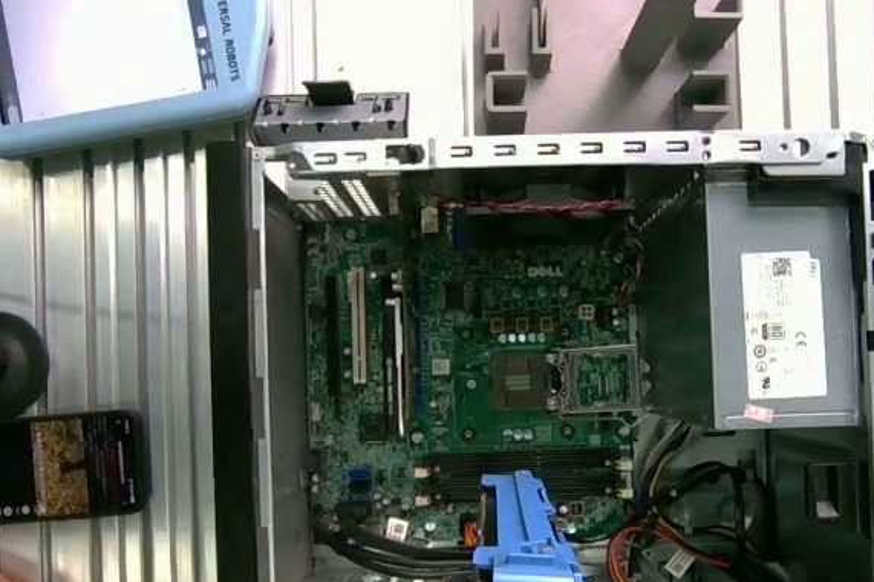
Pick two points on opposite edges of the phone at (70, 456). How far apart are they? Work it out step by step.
True span: about 7.7 cm
Edge pixels: (67, 415), (75, 516)
Span in pixels = sqrt((75 - 67)^2 + (516 - 415)^2) = 101 px
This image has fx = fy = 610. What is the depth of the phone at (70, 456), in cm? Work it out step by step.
Distance from the camera = focal length * true span / span in pixels = 610 * 7.7 / 101 = 46.5 cm
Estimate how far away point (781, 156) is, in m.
0.307
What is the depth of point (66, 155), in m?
0.473
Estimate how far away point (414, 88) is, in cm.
47.4
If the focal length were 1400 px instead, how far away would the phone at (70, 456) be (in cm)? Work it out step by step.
Distance from the camera = focal length * true span / span in pixels = 1400 * 7.7 / 101 = 106.7 cm
